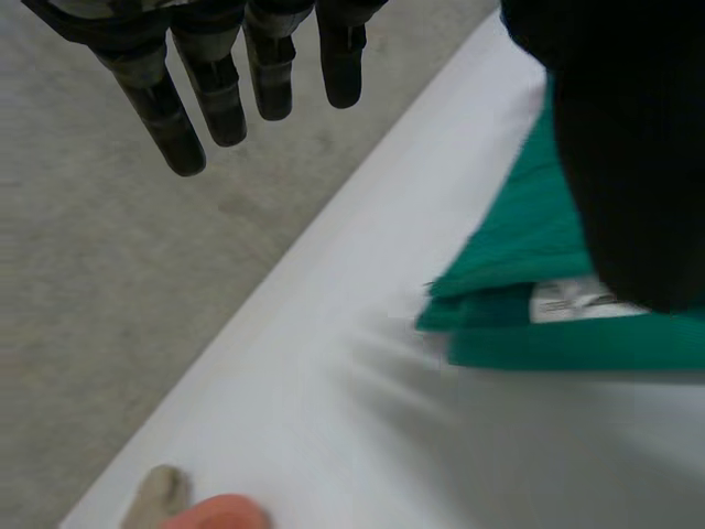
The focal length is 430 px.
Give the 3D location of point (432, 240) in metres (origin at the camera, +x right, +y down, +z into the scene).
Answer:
(0.063, -0.022, 0.348)

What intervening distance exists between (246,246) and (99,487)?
0.371 metres

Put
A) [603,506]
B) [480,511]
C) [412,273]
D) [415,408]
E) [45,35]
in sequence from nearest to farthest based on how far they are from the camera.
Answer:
[603,506] < [480,511] < [415,408] < [412,273] < [45,35]

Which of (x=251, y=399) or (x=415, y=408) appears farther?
(x=251, y=399)

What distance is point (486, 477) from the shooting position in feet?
0.581

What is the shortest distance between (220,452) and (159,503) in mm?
56

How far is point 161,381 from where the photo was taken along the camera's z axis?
61.6 centimetres

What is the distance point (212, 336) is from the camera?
643 millimetres

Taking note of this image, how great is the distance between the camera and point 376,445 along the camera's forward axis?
23.4 centimetres

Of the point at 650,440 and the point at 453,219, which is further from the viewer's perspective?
the point at 453,219

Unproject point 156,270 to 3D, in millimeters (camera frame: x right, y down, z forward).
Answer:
(-277, 3, 607)

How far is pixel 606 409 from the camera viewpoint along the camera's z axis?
0.532 feet

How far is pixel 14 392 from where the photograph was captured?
0.540m

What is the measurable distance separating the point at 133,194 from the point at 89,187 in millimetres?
53

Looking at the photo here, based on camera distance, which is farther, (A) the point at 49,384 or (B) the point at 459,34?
(B) the point at 459,34

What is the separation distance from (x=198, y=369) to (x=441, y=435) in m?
0.456

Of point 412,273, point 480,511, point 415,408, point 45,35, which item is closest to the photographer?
point 480,511

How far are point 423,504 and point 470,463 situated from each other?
28mm

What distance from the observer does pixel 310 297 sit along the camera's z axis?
0.460 meters

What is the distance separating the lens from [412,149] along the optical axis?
56.7cm

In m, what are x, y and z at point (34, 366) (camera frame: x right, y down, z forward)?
(-0.408, 0.126, 0.548)

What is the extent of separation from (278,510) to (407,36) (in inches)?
30.39

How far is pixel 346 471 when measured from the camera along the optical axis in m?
0.236
